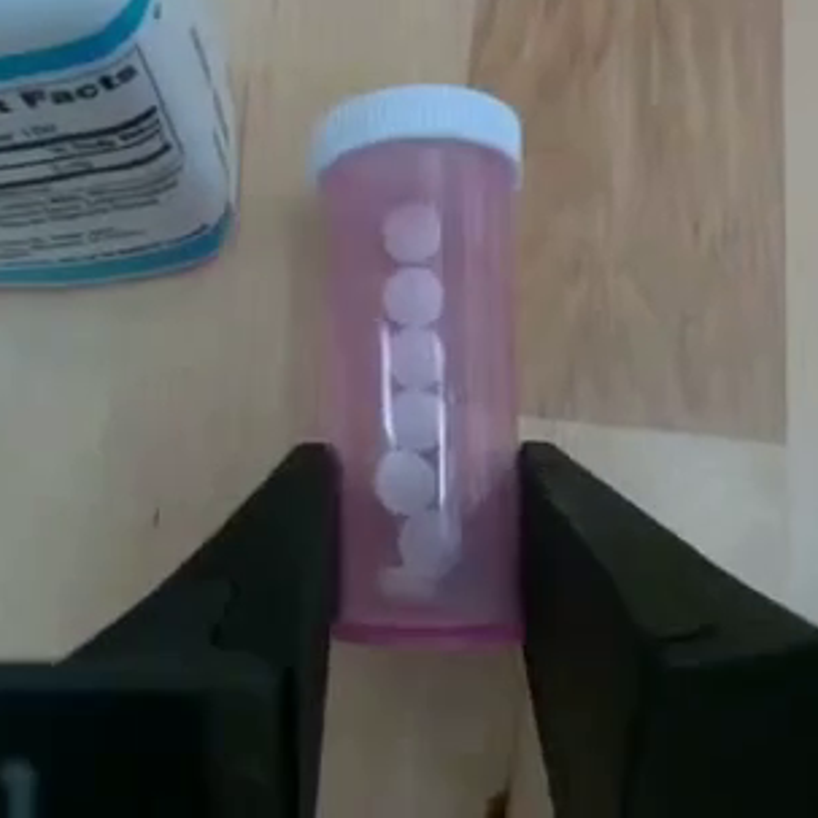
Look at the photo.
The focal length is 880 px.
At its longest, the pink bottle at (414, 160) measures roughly 60 millimetres.
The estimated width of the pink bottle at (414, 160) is 21 millimetres.
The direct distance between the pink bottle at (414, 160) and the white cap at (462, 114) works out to 7 millimetres.
